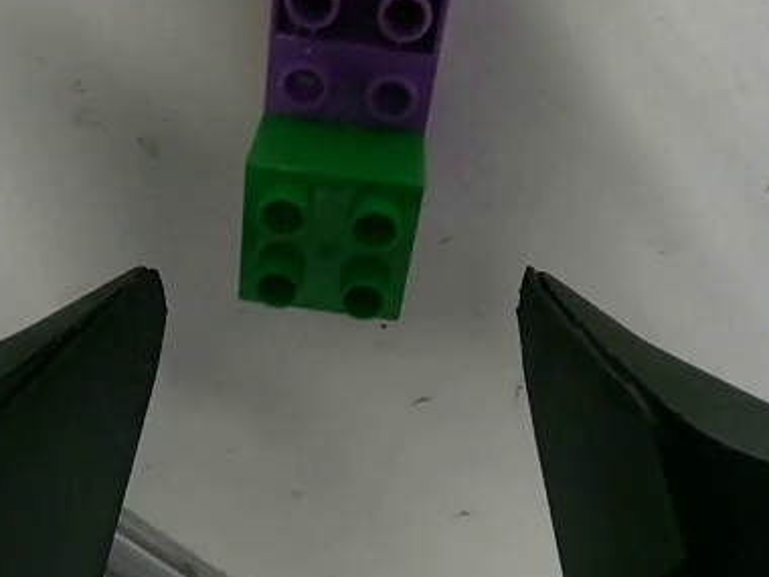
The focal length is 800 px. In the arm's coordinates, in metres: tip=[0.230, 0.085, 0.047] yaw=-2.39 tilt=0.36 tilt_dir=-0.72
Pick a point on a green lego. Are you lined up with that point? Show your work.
Green lego: pixel (334, 191)
Going straight down, the gripper lands at: (339, 286)
Error right in the picture ≈ -0.001 m
Error up in the picture ≈ 0.021 m
Picture right, in the arm's axes = (cos(yaw), sin(yaw)) = (cos(-2.39), sin(-2.39)) = (-0.731, -0.683)
Picture up, in the arm's axes = (-sin(yaw), cos(yaw)) = (0.683, -0.731)
Move = error right × picture right + error up × picture up = -0.001 × (-0.731, -0.683) + 0.021 × (0.683, -0.731) = (0.015, -0.015) m
Goal = tip + move = (0.230, 0.085) + (0.015, -0.015) = (0.245, 0.070) m
Distance to move = √(0.015² + (-0.015)²) = 0.021 m
Lined up (within 0.02 m)? 0.021 ≥ 0.02, so no
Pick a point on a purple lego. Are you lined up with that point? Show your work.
Purple lego: pixel (357, 33)
Going straight down, the gripper lands at: (339, 286)
Error right in the picture ≈ 0.002 m
Error up in the picture ≈ 0.043 m
Picture right, in the arm's axes = (cos(yaw), sin(yaw)) = (cos(-2.39), sin(-2.39)) = (-0.731, -0.683)
Picture up, in the arm's axes = (-sin(yaw), cos(yaw)) = (0.683, -0.731)
Move = error right × picture right + error up × picture up = 0.002 × (-0.731, -0.683) + 0.043 × (0.683, -0.731) = (0.028, -0.033) m
Goal = tip + move = (0.230, 0.085) + (0.028, -0.033) = (0.258, 0.052) m
Distance to move = √(0.028² + (-0.033)²) = 0.043 m
Lined up (within 0.02 m)? 0.043 ≥ 0.02, so no
